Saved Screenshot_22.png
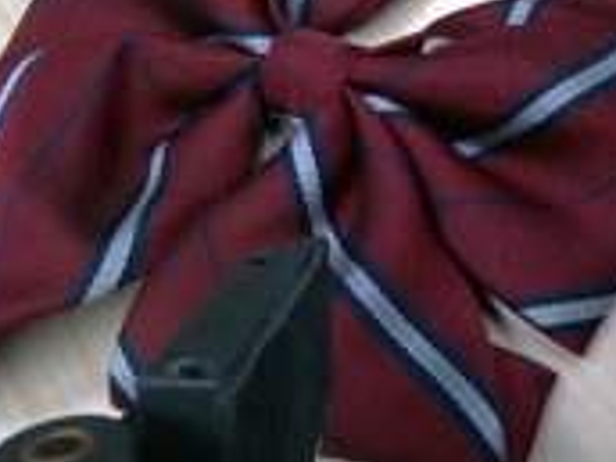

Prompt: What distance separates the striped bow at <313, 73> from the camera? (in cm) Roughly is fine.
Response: It's about 14cm away.

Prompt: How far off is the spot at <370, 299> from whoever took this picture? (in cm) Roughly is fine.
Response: Estimated at 12cm.

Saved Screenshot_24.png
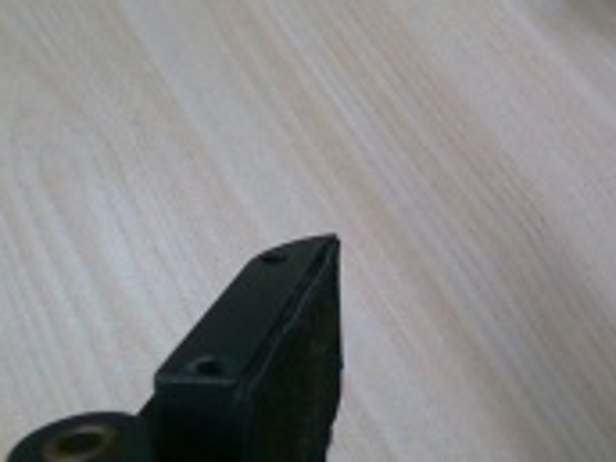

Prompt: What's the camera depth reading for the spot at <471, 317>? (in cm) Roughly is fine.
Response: I'd estimate 17cm.

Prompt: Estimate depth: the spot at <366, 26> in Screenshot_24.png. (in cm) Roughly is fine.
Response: Looks like 20cm.

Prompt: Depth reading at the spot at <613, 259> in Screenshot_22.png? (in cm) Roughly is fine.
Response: The depth is 12cm.

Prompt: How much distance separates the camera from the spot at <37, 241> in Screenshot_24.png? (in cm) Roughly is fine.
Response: About 21cm from the camera.

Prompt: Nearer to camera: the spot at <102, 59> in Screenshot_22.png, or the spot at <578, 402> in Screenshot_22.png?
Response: Closer: the spot at <578, 402> in Screenshot_22.png

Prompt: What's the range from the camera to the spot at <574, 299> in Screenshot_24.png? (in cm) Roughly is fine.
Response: It's roughly 16cm from the lens.

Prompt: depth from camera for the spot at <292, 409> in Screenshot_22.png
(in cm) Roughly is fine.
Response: Roughly 8cm from the viewpoint.

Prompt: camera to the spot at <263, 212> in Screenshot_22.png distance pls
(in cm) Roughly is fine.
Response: Somewhere near 13cm.

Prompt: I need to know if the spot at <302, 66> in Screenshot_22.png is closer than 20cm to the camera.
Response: Yes

